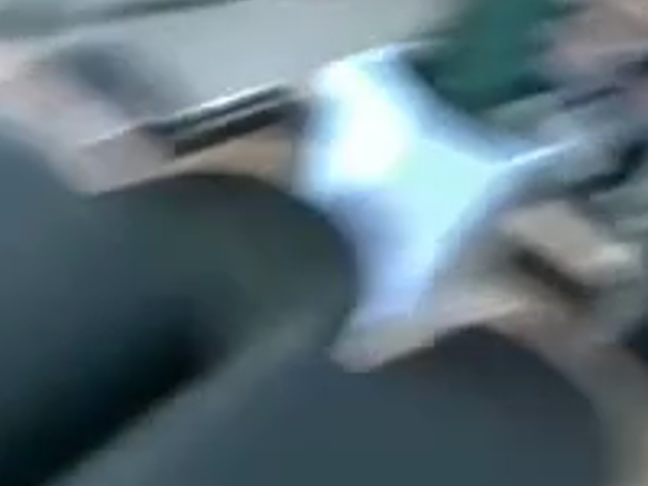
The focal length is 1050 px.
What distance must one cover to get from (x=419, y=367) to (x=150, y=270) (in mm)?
98

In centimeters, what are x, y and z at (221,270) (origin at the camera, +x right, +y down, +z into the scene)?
(-2.9, 0.9, 33.9)

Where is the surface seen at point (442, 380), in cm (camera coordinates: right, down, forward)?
(3.6, 4.2, 32.1)

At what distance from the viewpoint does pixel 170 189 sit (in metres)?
0.393

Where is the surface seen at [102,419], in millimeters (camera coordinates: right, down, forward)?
(-46, 39, 244)

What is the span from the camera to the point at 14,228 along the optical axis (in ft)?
0.849

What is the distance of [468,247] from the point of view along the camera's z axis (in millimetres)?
662

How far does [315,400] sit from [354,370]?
1.7 centimetres

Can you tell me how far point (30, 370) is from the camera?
0.778 ft

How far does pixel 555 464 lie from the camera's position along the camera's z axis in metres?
0.301

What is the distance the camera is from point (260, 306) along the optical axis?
0.335m

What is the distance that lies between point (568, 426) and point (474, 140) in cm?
35.2

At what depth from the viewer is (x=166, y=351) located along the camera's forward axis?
0.852 feet

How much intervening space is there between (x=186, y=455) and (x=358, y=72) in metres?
0.475

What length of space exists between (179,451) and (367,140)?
0.453 metres

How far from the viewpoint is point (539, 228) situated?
0.901 m

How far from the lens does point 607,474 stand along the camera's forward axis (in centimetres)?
30.7
